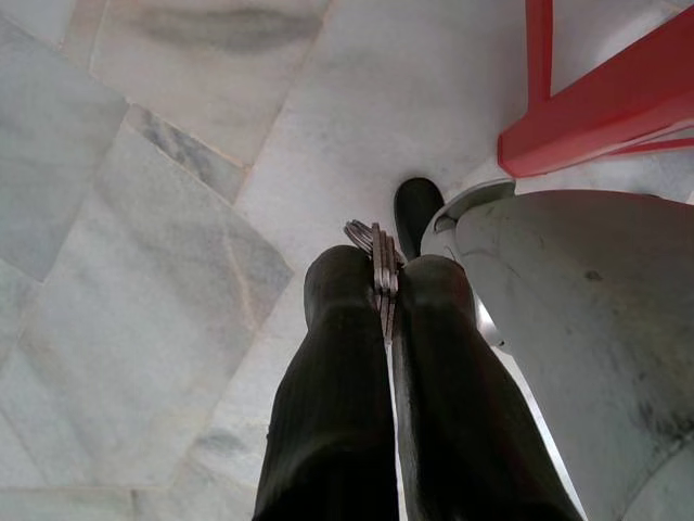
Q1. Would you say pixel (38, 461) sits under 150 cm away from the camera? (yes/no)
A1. Yes

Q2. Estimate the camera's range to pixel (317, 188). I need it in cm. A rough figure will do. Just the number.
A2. 62

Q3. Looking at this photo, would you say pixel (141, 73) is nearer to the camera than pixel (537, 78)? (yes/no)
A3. No

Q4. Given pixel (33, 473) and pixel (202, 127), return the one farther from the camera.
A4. pixel (33, 473)

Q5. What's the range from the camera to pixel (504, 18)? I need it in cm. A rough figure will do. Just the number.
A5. 56

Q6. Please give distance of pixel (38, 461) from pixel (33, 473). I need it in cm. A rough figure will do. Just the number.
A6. 3

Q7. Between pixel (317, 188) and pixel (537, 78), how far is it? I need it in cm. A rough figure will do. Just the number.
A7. 30

